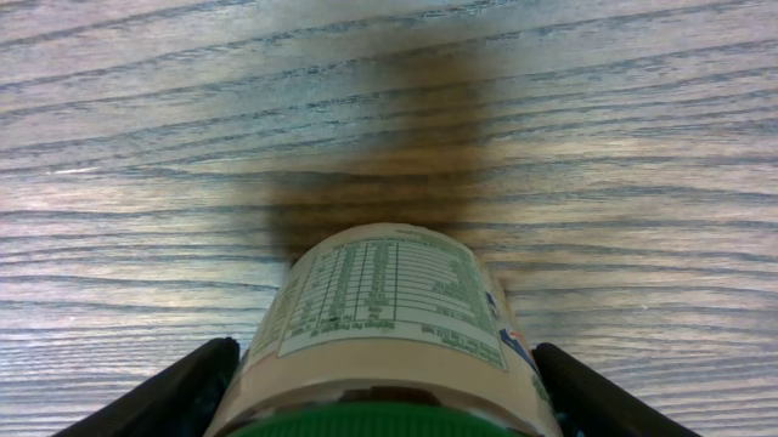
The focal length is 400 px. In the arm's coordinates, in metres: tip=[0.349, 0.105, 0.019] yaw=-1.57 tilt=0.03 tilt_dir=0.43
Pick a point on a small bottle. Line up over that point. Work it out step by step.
Small bottle: pixel (382, 291)
Spot straight below the gripper: (386, 300)
Error right in the picture ≈ -0.001 m
Error up in the picture ≈ 0.025 m
Picture right, in the arm's axes = (cos(yaw), sin(yaw)) = (cos(-1.57), sin(-1.57)) = (0.001, -1.000)
Picture up, in the arm's axes = (-sin(yaw), cos(yaw)) = (1.000, 0.001)
Move = error right × picture right + error up × picture up = -0.001 × (0.001, -1.000) + 0.025 × (1.000, 0.001) = (0.025, 0.001) m
Target = tip + move = (0.349, 0.105) + (0.025, 0.001) = (0.374, 0.106) m
Distance to move = √(0.025² + 0.001²) = 0.025 m
Lined up already (within 0.02 m)? 0.025 ≥ 0.02, so no
